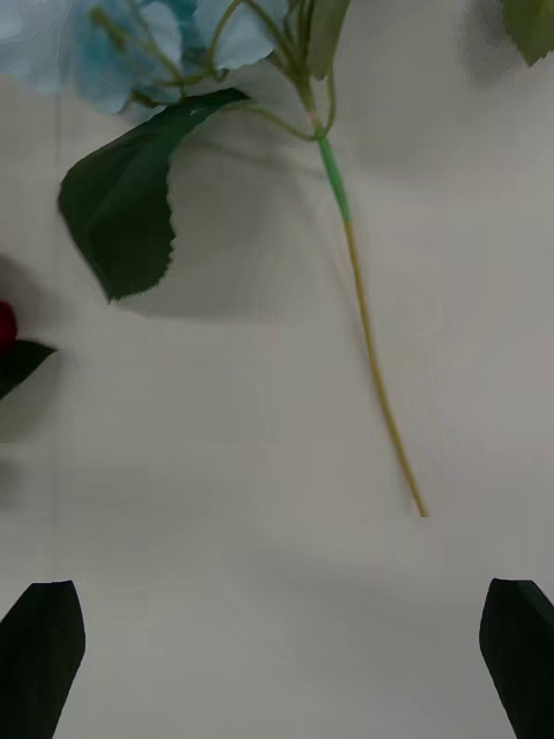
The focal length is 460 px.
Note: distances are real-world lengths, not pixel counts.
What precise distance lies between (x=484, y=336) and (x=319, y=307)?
0.073 metres

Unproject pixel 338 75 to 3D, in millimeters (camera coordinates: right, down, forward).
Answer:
(27, -117, 177)

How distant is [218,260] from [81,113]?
0.085 meters

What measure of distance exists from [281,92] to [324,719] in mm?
329

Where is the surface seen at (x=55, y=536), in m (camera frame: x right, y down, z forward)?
(-0.120, 0.092, 0.251)

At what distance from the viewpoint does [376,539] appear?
22.9 centimetres

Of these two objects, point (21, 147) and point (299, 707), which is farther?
point (299, 707)

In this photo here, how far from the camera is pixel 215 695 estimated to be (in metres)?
0.269

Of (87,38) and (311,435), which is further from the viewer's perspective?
(311,435)

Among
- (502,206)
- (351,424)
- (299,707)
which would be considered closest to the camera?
(502,206)

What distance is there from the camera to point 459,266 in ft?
0.625

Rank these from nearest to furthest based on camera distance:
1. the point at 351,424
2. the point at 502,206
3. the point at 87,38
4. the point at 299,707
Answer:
the point at 87,38
the point at 502,206
the point at 351,424
the point at 299,707

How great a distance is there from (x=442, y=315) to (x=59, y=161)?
0.595 feet

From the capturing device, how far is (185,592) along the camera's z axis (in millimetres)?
251

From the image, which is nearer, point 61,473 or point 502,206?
point 502,206

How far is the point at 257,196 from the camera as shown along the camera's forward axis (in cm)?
19.3

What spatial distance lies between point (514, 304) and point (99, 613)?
0.899 feet

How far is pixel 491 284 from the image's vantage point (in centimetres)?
19.1

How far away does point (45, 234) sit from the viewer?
208mm

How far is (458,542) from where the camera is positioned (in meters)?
0.224

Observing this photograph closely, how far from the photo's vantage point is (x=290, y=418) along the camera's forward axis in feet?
0.712

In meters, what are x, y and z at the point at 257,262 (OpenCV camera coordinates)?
(-0.006, -0.048, 0.200)

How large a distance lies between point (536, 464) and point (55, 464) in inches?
9.41
